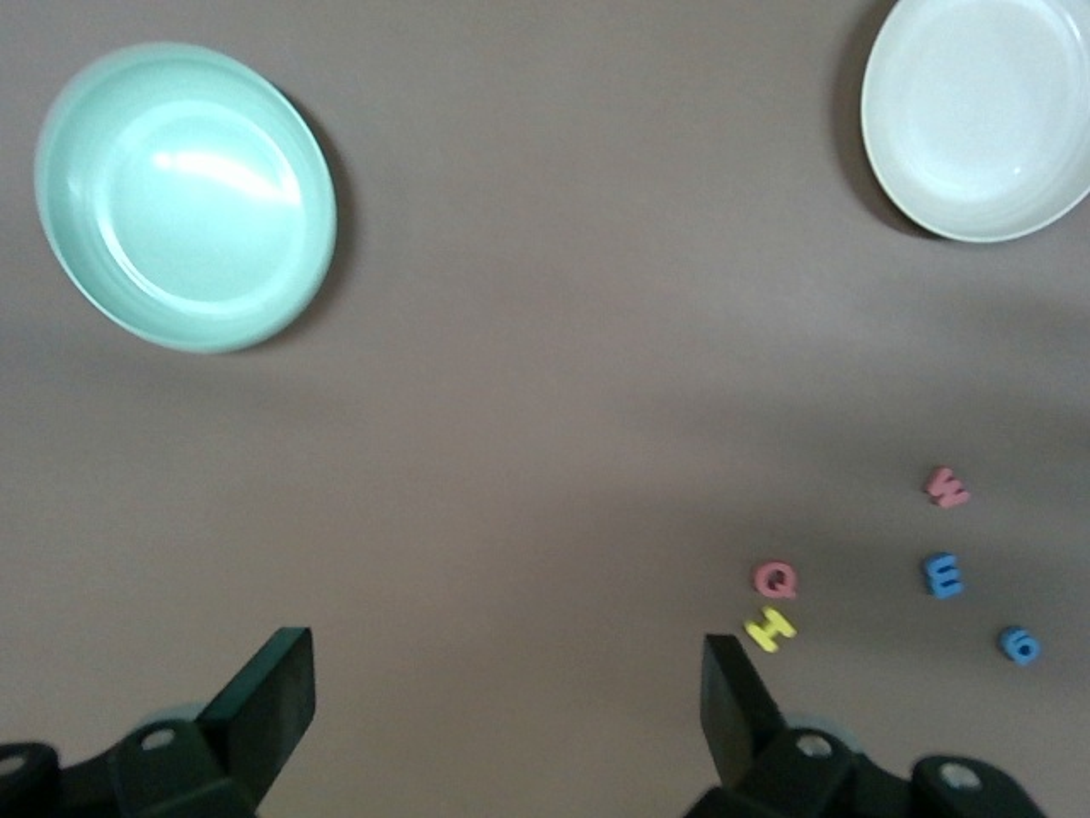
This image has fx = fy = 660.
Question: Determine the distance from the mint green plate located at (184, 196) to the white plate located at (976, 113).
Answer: 57.9 cm

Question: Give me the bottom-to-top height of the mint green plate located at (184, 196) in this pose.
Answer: 2.3 cm

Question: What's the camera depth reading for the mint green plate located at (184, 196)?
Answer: 47.1 cm

